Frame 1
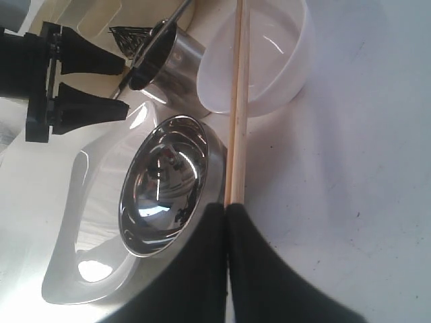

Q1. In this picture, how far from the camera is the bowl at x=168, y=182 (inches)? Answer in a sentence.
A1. The scene depth at the bowl at x=168, y=182 is 13.8 inches.

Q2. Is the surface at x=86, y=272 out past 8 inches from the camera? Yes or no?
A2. Yes.

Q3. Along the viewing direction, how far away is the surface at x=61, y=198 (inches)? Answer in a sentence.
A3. Relative to the camera, the surface at x=61, y=198 sits at a depth of 24.7 inches.

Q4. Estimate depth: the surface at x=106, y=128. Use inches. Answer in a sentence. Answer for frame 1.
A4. Looking through the camera, the surface at x=106, y=128 is about 24.2 inches away.

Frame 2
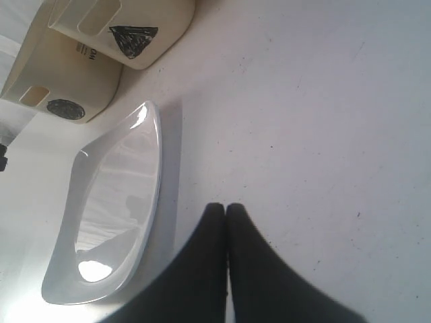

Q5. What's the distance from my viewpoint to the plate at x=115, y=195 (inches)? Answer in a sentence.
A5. The camera sees the plate at x=115, y=195 at a depth of 16.8 inches.

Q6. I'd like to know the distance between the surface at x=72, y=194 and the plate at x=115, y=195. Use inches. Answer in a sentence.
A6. From the surface at x=72, y=194 to the plate at x=115, y=195 it is 4.7 inches.

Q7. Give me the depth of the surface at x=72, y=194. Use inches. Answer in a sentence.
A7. Seen from the camera, the surface at x=72, y=194 lies at a depth of 20.0 inches.

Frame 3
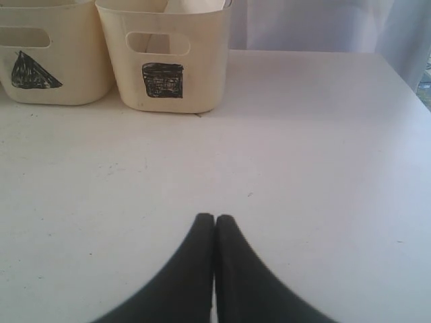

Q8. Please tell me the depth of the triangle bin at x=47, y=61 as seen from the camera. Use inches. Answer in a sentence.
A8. From the lens, the triangle bin at x=47, y=61 is about 17.9 inches away.

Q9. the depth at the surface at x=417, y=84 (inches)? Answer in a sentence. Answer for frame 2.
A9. Along the camera's viewing axis, the surface at x=417, y=84 is 8.4 inches out.

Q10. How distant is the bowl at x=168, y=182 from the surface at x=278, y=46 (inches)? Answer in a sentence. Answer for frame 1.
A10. The actual distance between the surface at x=278, y=46 and the bowl at x=168, y=182 is close to 7.1 inches.

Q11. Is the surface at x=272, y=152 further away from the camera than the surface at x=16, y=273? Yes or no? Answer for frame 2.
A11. No.

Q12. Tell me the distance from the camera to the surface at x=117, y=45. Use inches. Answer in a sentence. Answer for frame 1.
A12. The camera sees the surface at x=117, y=45 at a depth of 23.3 inches.

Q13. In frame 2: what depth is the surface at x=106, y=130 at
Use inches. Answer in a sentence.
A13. The surface at x=106, y=130 appears at a camera distance of 21.3 inches.

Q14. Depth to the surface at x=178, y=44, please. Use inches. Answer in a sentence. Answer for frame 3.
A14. The z-distance from the camera to the surface at x=178, y=44 is 17.3 inches.

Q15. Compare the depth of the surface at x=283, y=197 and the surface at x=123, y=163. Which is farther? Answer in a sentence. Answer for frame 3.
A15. Of the surface at x=283, y=197 and the surface at x=123, y=163, the one with the larger depth is the surface at x=123, y=163.

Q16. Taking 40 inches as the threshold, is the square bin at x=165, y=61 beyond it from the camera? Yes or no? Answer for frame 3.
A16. No.

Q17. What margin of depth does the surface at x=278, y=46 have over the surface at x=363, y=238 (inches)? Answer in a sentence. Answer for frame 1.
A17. The surface at x=278, y=46 is farther from the camera than the surface at x=363, y=238 by 4.4 inches.

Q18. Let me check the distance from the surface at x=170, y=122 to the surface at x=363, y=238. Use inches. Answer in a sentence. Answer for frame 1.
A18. The direct distance between the surface at x=170, y=122 and the surface at x=363, y=238 works out to 8.2 inches.

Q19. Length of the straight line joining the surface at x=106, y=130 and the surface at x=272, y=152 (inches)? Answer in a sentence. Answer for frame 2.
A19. The estimated distance from the surface at x=272, y=152 to the surface at x=106, y=130 is 13.8 inches.

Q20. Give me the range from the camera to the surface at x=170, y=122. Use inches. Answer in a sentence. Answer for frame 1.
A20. In camera coordinates, the surface at x=170, y=122 has a depth of 13.5 inches.

